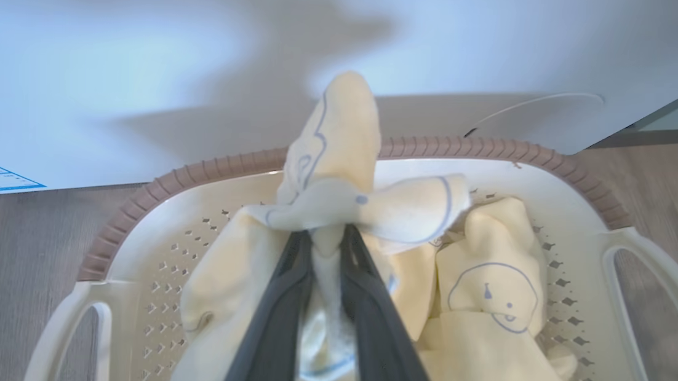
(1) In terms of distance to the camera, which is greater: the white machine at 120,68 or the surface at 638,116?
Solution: The surface at 638,116
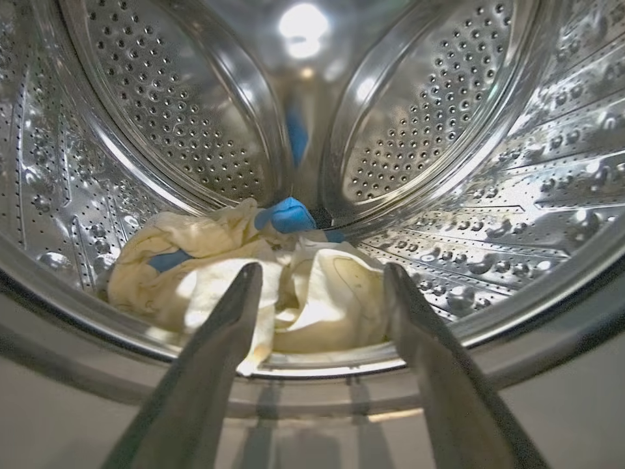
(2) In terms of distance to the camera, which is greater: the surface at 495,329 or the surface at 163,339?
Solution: The surface at 163,339
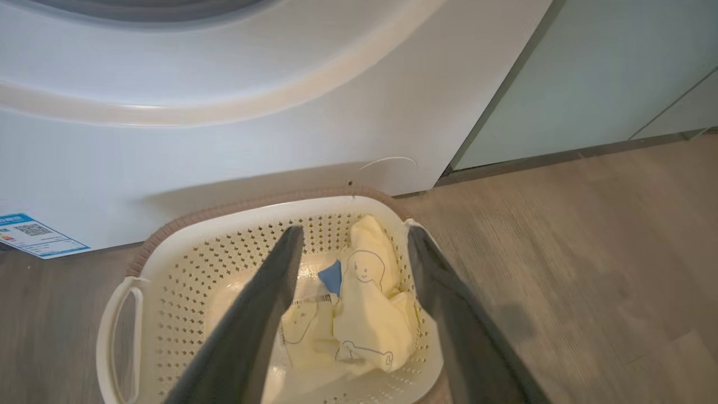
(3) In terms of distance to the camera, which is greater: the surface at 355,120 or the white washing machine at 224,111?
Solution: The surface at 355,120
